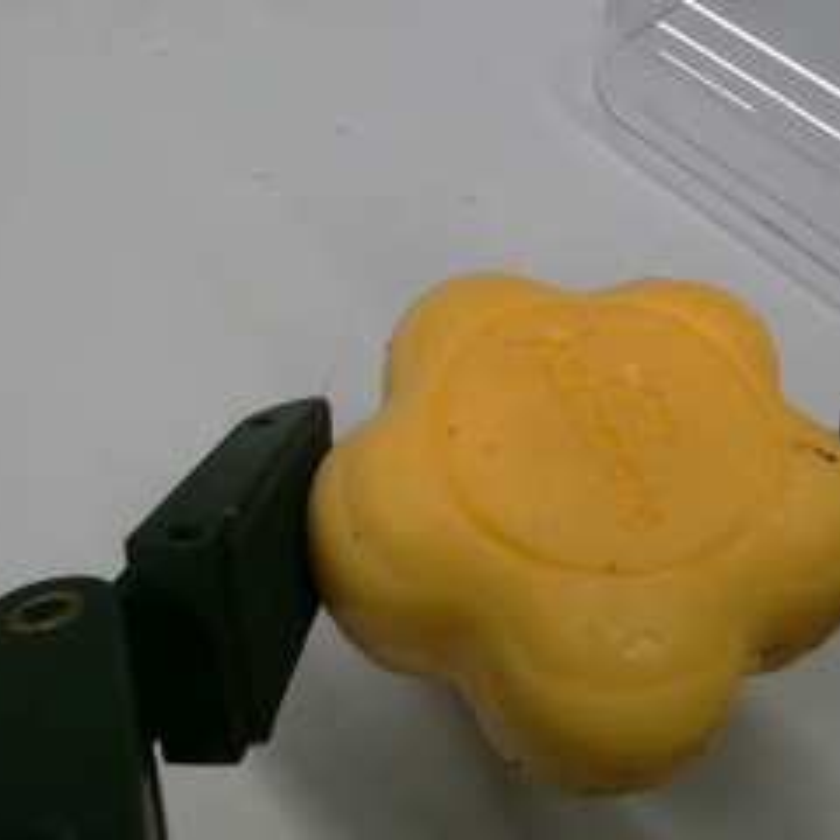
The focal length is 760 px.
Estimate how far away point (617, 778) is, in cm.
6.6
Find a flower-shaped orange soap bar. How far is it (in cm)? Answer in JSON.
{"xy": [600, 516], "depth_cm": 6.9}
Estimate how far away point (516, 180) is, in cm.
17.5
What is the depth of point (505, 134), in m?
0.18
